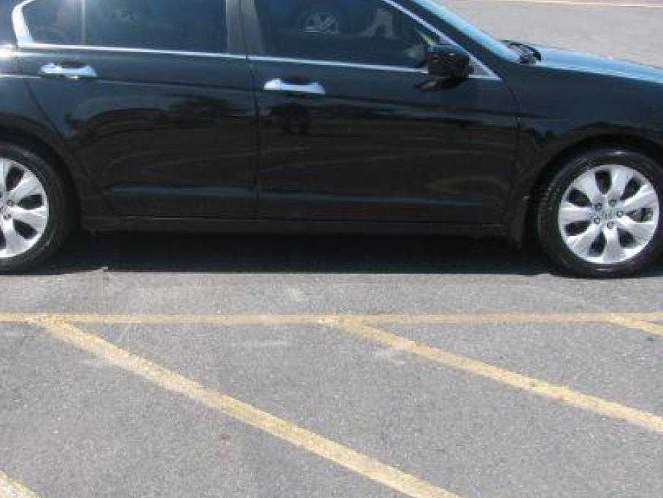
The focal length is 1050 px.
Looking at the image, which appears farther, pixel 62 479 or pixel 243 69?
pixel 243 69

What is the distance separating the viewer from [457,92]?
5501 millimetres

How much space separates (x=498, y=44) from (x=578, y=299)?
1.51m

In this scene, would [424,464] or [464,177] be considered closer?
[424,464]

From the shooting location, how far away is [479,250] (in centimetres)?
634

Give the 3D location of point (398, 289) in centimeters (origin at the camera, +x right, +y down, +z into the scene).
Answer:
(35, 21, 558)

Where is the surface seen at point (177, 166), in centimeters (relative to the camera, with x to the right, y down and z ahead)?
(-80, -43, 548)

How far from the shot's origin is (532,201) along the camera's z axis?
573cm

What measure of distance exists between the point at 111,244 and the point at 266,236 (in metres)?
0.94

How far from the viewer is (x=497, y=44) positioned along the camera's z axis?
19.5 feet

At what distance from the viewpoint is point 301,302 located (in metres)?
5.34

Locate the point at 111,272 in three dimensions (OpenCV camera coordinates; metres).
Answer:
(-1.20, 0.13, 5.75)

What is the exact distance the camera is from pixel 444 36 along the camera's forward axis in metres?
5.57

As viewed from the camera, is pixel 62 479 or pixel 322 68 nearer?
pixel 62 479

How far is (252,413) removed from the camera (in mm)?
4084

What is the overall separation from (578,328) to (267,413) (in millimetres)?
1773

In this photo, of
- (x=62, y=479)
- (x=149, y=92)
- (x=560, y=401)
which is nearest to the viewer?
(x=62, y=479)

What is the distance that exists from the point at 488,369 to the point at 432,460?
2.92 ft

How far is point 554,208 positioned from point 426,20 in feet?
3.98

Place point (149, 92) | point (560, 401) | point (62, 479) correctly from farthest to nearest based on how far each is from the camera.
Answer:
point (149, 92) > point (560, 401) > point (62, 479)

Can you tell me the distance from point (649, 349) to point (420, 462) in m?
1.61

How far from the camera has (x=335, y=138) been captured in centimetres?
546

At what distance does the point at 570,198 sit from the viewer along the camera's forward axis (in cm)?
569
